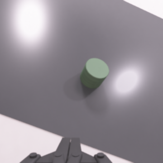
Input: Based on the wrist camera image, which vertical direction must the end effector shift to point directly at the cylinder?
Output: Up
Input: What lateral correction lines the TCP up with the cylinder?
Output: 0.9 in right
Input: how far forward along the tool axis is the cylinder relative to the finger tips
Output: 3.1 in
